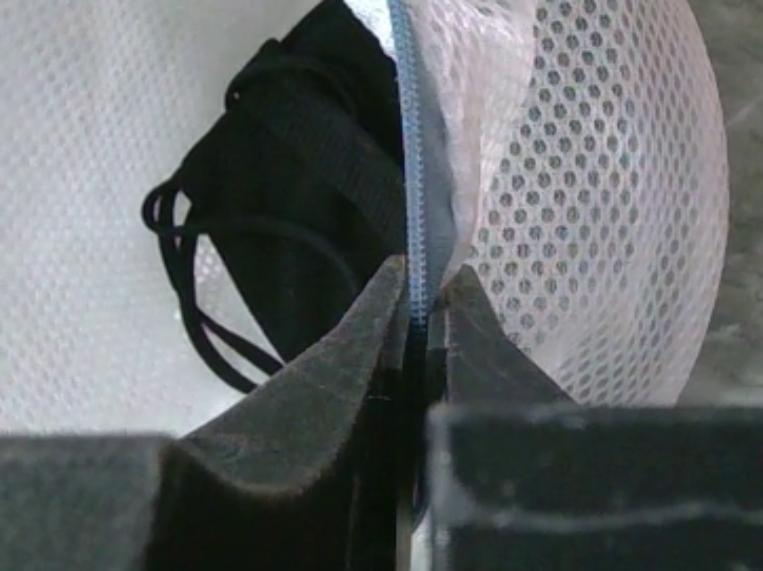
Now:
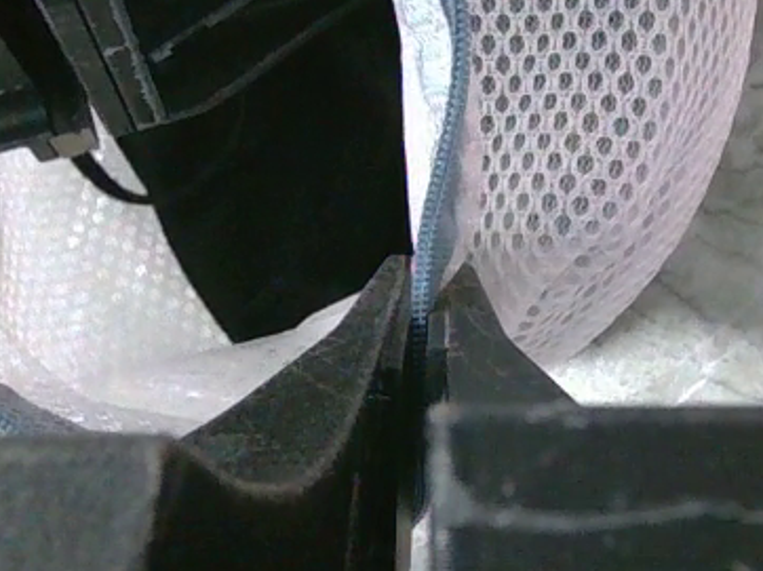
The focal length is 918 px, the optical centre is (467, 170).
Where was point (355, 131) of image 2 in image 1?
hidden
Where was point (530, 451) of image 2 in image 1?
on the gripper
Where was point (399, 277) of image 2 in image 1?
on the gripper
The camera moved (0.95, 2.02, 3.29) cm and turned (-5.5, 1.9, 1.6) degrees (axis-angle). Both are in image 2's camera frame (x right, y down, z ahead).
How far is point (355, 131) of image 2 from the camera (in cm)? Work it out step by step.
Same point in image 1: hidden, so can't triangulate
Depth ≈ 21.1 cm
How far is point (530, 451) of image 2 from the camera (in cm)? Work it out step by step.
Same point in image 1: it moves with the camera, so can't triangulate
Depth ≈ 3.3 cm
